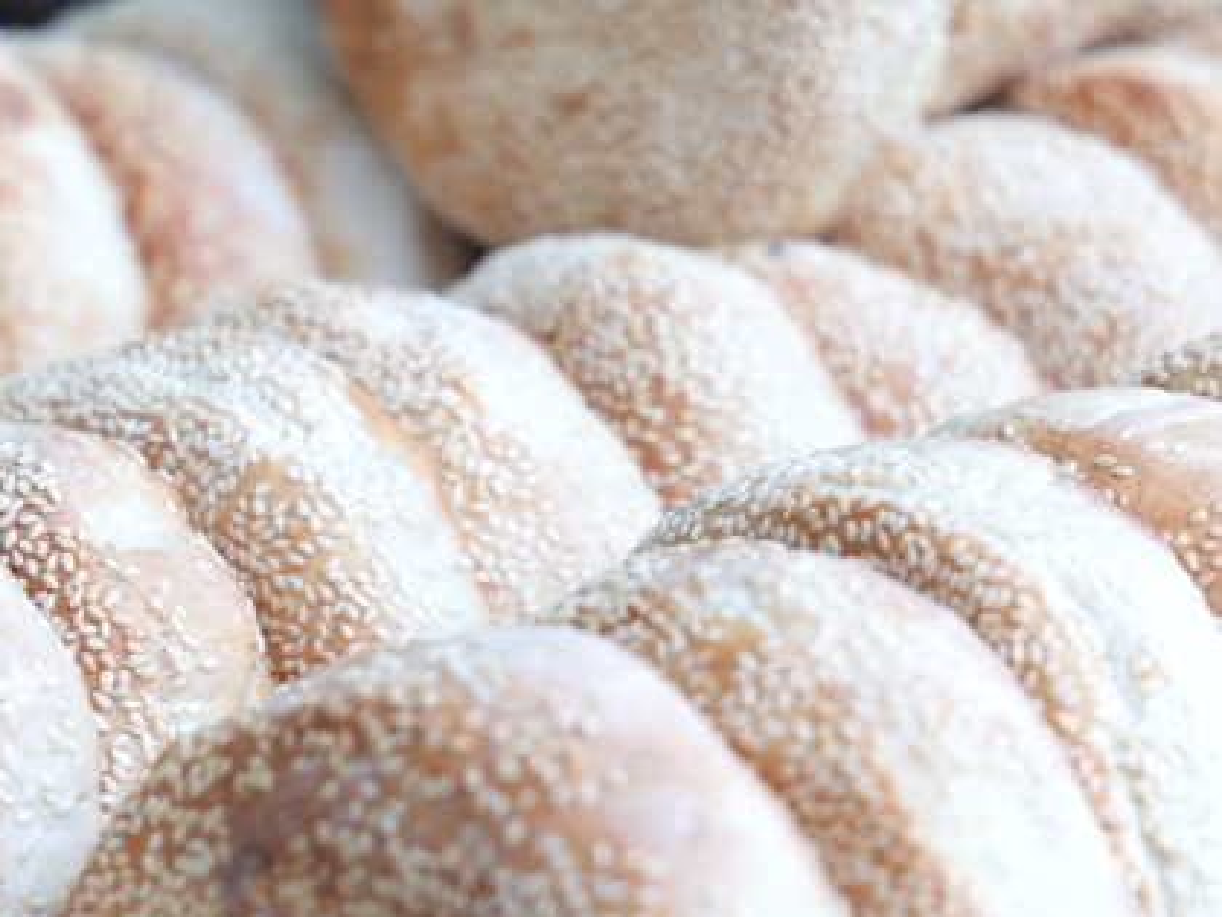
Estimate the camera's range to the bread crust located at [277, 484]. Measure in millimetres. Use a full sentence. The bread crust located at [277, 484] has a depth from the camera of 530mm.
